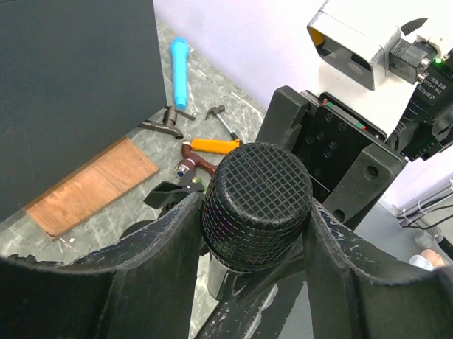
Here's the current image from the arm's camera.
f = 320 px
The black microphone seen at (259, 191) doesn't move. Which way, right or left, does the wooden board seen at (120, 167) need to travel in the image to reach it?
Right.
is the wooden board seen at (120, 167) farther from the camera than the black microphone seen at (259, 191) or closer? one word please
Farther.
